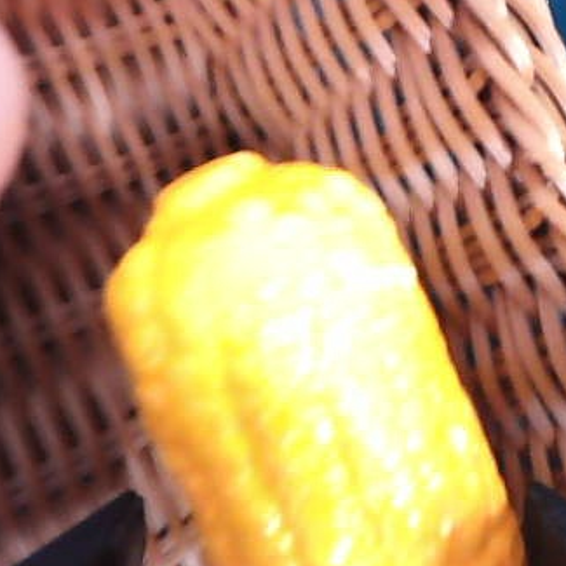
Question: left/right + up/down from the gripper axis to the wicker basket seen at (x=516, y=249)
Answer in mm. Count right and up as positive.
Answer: [26, 39]

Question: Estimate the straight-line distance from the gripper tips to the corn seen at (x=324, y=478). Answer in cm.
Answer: 2.2

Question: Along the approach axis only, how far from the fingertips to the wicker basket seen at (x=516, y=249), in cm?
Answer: 1.2

